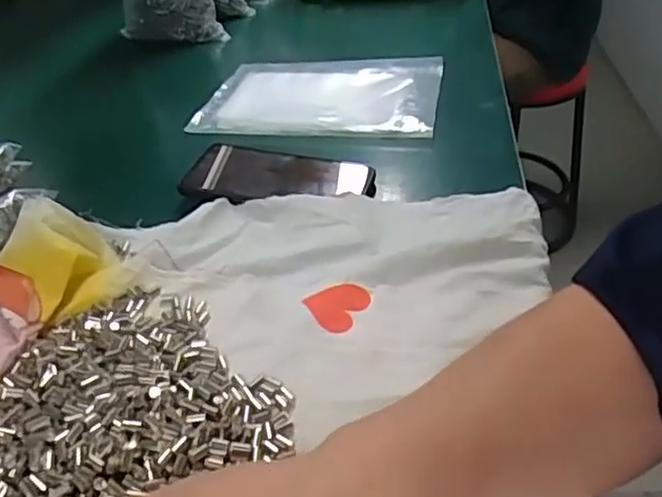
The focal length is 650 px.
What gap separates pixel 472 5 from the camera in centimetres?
97.2

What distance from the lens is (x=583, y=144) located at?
5.271 ft

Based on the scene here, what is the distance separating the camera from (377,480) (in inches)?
9.94

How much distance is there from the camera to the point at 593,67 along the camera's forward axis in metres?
1.381

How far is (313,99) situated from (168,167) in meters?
0.343

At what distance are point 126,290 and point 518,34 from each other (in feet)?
3.588

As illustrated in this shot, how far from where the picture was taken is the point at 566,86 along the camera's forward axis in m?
1.411

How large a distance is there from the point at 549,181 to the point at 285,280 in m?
1.701

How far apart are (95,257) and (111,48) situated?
22.36 inches

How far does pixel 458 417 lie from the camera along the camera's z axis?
0.924 ft

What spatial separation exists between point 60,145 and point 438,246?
0.693m

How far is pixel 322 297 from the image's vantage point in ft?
1.468

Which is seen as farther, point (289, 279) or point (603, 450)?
point (289, 279)

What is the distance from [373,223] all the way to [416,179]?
85 mm

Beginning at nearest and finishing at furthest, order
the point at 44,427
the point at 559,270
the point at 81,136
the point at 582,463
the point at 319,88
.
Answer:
the point at 582,463 < the point at 44,427 < the point at 319,88 < the point at 81,136 < the point at 559,270

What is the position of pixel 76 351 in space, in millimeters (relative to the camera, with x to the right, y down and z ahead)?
(-157, 63, 406)

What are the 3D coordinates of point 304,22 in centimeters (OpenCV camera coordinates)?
(-4.6, -38.7, 107.5)

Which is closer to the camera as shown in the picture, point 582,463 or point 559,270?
point 582,463

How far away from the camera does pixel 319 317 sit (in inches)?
17.35

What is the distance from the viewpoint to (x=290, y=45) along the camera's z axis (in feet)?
3.661

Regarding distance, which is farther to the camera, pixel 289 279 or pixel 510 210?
pixel 510 210

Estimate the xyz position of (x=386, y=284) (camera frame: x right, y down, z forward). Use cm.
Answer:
(3.9, 2.4, 45.7)

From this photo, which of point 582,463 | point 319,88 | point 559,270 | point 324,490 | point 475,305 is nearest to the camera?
point 324,490
